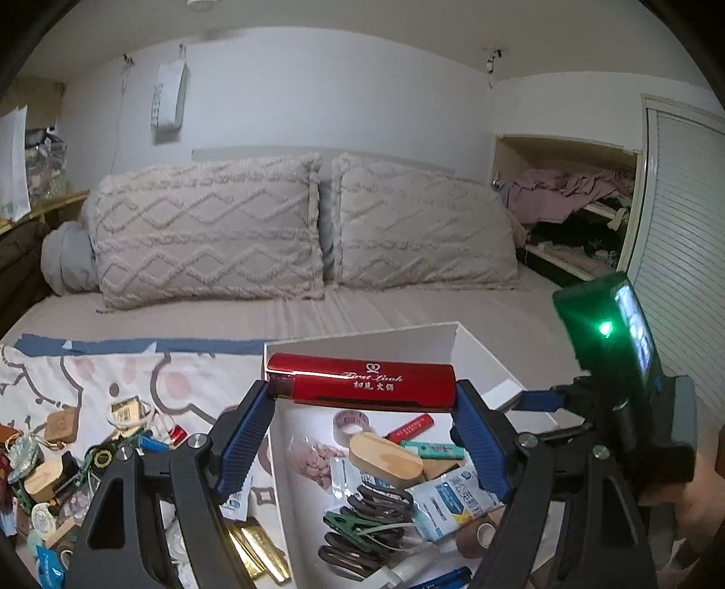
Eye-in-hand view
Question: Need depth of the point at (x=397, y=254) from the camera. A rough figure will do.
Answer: 74 cm

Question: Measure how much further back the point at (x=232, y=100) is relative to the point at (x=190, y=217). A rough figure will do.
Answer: 20 cm

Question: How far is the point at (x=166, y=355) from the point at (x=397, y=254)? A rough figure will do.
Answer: 60 cm

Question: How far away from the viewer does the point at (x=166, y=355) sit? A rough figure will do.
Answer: 35 cm

